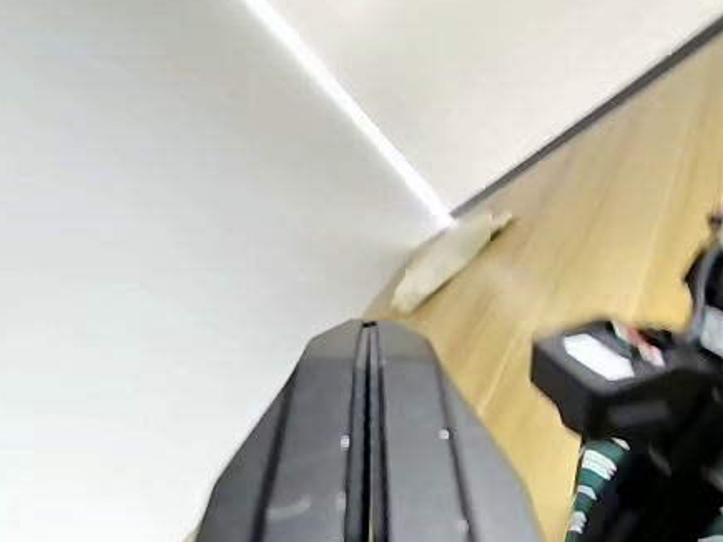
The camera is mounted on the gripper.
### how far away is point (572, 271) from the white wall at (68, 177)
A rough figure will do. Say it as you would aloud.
six hundred fifty millimetres

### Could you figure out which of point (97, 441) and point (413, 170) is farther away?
point (413, 170)

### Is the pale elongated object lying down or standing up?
It is lying down on the wood-look surface.

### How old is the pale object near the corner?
I can't tell its age from a photo.

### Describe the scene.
A dark grey gripper points toward a light wood-look surface bordered by plain white surfaces, with a bright strip of light where they meet. A pale, elongated object lies near the corner. On the right is blurry black equipment, with something striped green and white below it.

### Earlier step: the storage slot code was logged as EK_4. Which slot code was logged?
The logged slot code was EK_4.

